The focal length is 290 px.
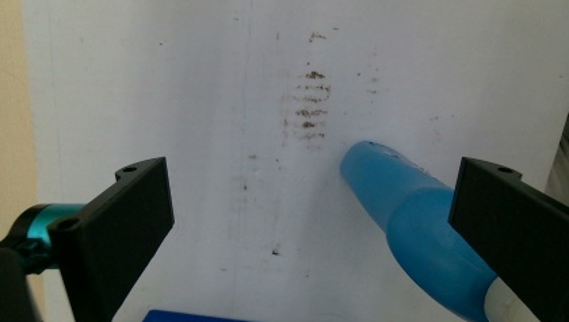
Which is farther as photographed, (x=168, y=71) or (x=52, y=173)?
(x=52, y=173)

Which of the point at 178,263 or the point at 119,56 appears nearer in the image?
the point at 119,56

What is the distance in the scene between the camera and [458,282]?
12.2 centimetres

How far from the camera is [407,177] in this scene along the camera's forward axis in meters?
0.168

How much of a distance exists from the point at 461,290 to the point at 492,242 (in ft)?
0.174

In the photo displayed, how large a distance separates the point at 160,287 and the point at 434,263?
0.940 ft

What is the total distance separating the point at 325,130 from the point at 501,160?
0.173 m

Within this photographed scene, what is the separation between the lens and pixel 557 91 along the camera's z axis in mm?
267

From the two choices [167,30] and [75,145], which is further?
[75,145]

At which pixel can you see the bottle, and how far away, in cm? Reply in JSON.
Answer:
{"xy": [409, 229], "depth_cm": 13.6}

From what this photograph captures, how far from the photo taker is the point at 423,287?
136 mm

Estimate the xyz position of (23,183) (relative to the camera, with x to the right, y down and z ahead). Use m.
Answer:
(-0.266, 0.023, 0.295)

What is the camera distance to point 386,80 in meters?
0.266

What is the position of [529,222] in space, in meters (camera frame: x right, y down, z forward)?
(0.059, 0.015, 0.071)

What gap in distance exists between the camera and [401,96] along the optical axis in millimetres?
269

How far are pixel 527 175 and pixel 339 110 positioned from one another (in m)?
0.196

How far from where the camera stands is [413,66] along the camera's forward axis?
26.3 cm

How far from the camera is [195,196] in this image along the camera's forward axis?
291 mm
